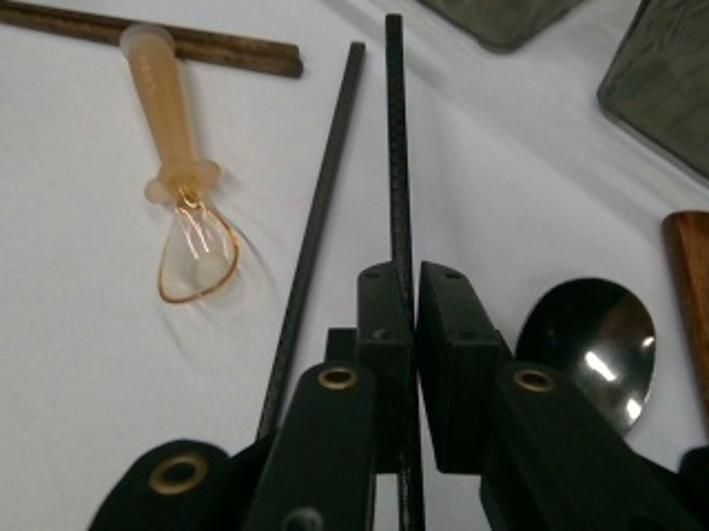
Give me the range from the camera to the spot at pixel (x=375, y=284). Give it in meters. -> 0.095 meters
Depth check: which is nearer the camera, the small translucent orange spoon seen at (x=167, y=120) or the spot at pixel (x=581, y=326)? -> the spot at pixel (x=581, y=326)
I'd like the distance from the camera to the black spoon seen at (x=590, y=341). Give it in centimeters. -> 12.4 centimeters
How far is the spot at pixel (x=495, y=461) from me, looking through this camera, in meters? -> 0.070 meters
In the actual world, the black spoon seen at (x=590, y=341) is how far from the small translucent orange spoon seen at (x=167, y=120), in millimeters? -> 157 millimeters
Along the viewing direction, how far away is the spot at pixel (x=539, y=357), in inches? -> 5.0 inches
